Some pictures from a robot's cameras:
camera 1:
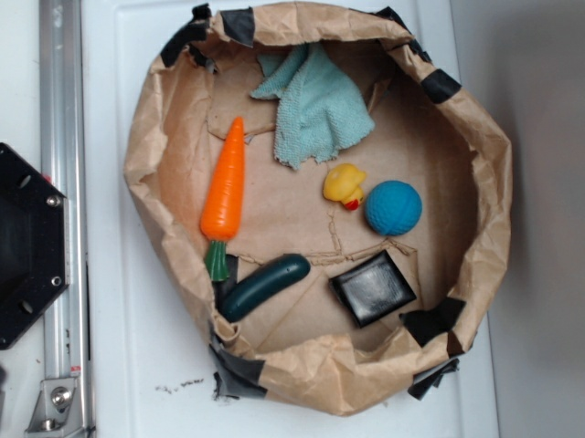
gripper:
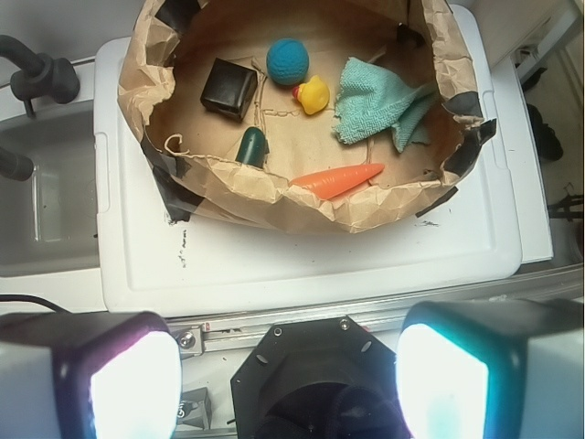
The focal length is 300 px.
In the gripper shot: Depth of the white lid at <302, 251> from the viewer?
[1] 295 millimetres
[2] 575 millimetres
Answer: 1
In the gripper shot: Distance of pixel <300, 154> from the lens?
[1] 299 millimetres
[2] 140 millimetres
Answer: 1
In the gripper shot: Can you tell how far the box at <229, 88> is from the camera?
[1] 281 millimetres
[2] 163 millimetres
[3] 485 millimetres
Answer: 1
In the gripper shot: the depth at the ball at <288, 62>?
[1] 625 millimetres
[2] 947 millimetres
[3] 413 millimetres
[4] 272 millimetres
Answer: 4
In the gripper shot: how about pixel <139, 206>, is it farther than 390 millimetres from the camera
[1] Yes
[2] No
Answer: 2
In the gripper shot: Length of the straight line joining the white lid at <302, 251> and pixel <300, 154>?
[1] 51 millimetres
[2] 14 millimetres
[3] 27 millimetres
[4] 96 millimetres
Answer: 4
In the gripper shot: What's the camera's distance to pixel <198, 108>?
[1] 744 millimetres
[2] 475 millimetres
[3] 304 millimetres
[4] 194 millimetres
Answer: 3
